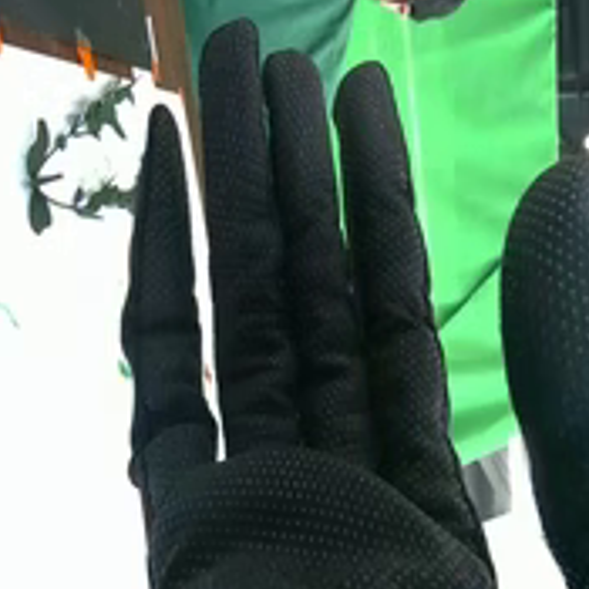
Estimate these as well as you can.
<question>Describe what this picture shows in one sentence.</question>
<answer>A black glove with a pattern of small dots fills much of the view, with another dark dotted shape at the right edge, bright green material behind, and a leafy sprig against a white area on the left.</answer>
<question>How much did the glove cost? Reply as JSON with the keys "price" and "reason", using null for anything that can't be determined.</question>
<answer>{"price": null, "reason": "The photo can't show what the glove cost."}</answer>
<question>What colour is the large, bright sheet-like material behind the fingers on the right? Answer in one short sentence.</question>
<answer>It is bright green.</answer>
<question>Give an estimate of the distance between the leafy sprig at (38, 210) and pixel (52, 146). (in cm) Reply in plain English.</question>
<answer>The leafy sprig at (38, 210) and pixel (52, 146) are 2.6 centimeters apart.</answer>
